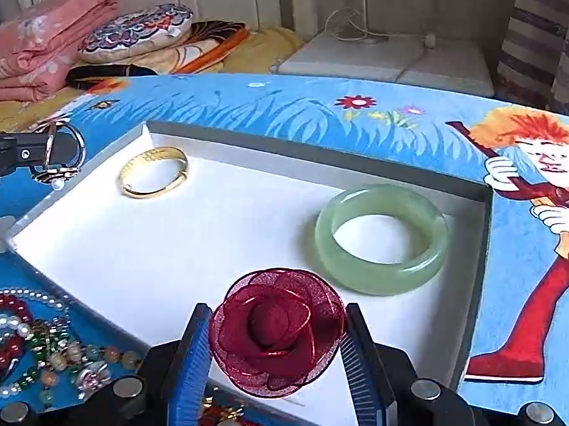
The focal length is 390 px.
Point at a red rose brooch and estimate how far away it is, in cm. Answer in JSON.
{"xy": [276, 328], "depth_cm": 11.1}
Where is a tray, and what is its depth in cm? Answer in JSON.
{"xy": [136, 263], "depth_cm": 23.9}
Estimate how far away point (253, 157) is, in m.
0.29
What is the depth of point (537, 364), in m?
0.16
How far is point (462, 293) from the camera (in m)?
0.19
